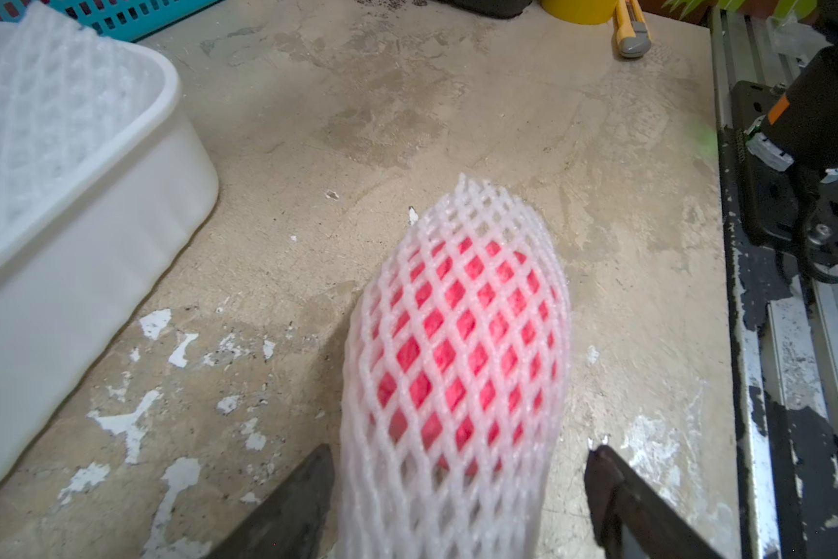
In the direction the gripper is pointing, how far off is the basket at (x=123, y=14) in centimeters? Roughly is fine.

About 28 centimetres, forward only.

What left-right shift would put the TCP in line with the basket at (x=123, y=14) in centimeters? Roughly is fine.

Estimate: 28 centimetres left.

